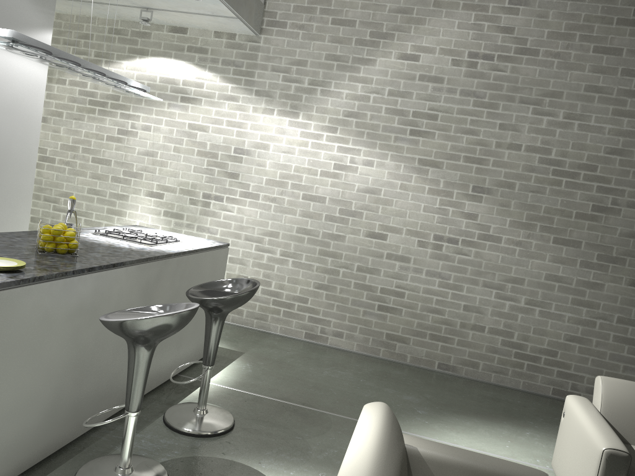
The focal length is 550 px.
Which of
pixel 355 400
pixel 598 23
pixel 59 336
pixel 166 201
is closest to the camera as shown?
pixel 59 336

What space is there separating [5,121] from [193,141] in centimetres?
179

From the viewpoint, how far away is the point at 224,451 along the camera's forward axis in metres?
3.15

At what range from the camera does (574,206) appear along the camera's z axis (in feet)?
16.6

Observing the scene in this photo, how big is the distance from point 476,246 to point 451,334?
2.94 ft

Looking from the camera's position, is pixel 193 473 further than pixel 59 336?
Yes

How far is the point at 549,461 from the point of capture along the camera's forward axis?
376cm

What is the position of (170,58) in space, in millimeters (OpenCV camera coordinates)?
(-1550, -1898, 5814)

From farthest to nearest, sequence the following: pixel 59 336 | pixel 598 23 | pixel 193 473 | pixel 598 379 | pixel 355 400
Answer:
pixel 598 23 > pixel 355 400 > pixel 598 379 > pixel 193 473 > pixel 59 336

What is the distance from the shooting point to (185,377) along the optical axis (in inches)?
164

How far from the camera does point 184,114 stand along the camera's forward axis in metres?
5.81

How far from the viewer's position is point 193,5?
16.2 ft

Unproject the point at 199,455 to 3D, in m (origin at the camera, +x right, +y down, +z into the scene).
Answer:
(-0.66, 1.21, 3.07)

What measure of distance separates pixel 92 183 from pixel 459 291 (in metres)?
4.10

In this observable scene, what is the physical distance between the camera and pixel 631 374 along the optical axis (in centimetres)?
502

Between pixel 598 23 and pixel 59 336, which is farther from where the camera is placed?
pixel 598 23

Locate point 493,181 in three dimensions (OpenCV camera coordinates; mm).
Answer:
(1659, -535, 5188)

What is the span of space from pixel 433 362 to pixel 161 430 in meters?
2.96

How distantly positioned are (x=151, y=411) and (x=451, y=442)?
80.0 inches

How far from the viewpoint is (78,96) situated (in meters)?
6.07

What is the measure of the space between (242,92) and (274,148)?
0.67m

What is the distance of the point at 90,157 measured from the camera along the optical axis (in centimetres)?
608
